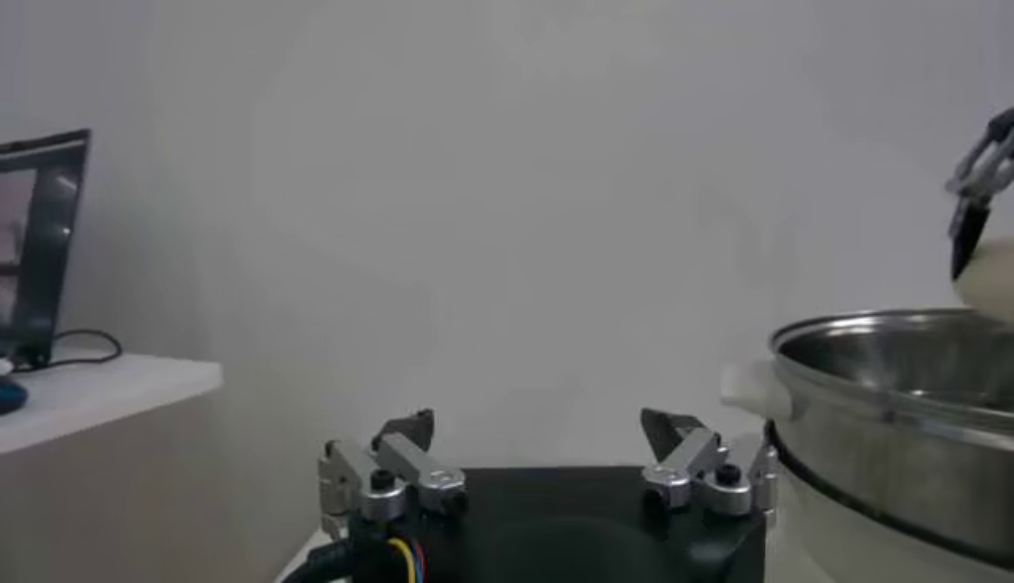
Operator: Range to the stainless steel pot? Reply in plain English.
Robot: 25.6 cm, roughly.
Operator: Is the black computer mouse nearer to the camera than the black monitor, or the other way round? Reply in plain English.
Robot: Closer: the black computer mouse
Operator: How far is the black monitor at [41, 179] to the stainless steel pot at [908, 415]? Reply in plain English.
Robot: Around 84.0 cm.
